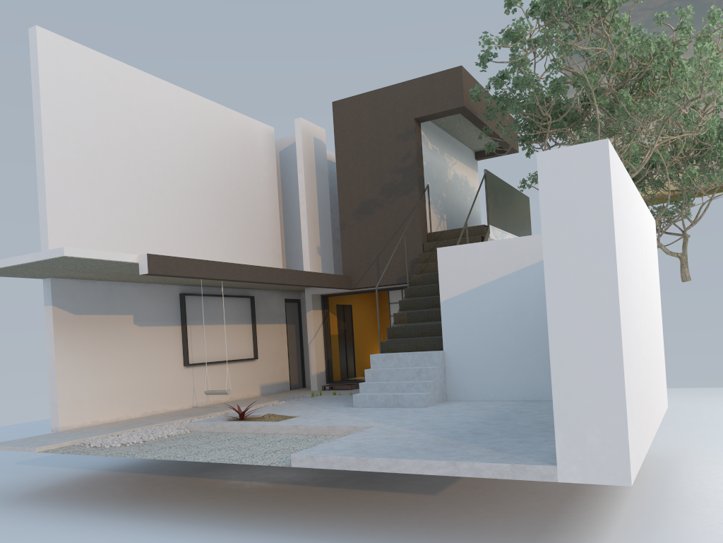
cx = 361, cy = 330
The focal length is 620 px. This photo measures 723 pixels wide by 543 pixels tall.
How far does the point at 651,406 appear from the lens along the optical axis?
5837 millimetres

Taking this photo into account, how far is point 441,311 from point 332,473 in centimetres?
282

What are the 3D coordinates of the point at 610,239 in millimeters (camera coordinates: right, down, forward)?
(1694, -620, 4242)

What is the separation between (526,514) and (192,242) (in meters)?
7.91

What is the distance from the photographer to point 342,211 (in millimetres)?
12413

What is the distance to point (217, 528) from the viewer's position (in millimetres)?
6037

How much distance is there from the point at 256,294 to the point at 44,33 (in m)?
5.78

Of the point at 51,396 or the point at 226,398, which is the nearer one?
the point at 51,396

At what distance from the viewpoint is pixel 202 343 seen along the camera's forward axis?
11.4 m

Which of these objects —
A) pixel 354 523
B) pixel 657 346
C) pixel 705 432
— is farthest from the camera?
pixel 705 432

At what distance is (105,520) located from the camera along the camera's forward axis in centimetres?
657

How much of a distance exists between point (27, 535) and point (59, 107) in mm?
6180

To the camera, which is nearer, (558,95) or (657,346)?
(657,346)

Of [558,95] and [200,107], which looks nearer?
[558,95]

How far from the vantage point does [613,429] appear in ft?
14.0

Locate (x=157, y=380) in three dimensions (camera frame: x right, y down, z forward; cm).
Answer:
(-342, 84, 1044)

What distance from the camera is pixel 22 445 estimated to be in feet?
25.3

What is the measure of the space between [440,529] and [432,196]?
7.96 meters

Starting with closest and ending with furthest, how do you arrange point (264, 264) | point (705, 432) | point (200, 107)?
point (705, 432), point (200, 107), point (264, 264)

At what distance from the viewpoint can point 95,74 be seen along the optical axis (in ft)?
32.0

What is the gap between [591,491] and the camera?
6515 mm

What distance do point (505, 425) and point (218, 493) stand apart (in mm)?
3491

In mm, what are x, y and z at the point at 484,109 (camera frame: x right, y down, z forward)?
(2390, -4312, 12164)
